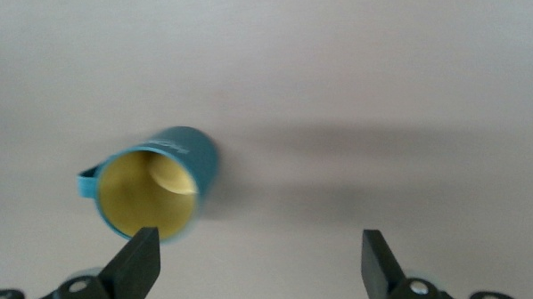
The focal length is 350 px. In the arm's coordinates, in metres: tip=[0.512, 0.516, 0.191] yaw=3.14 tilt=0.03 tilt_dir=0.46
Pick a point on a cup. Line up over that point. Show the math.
Cup: at (153, 183)
Spot straight below the gripper: (280, 144)
Error right in the image ≈ -0.127 m
Error up in the image ≈ -0.034 m
Image right, in the arm's axes = (cos(yaw), sin(yaw)) = (cos(3.14), sin(3.14)) = (-1.000, 0.002)
Image up, in the arm's axes = (-sin(yaw), cos(yaw)) = (-0.002, -1.000)
Move = error right · image right + error up · image up = -0.127 · (-1.000, 0.002) + (-0.034) · (-0.002, -1.000) = (0.127, 0.034) m
Target = tip + move = (0.512, 0.516) + (0.127, 0.034) = (0.639, 0.550) m
Distance to move = √(0.127² + 0.034²) = 0.131 m
Already lined up (within 0.02 m)? 0.131 ≥ 0.02, so no
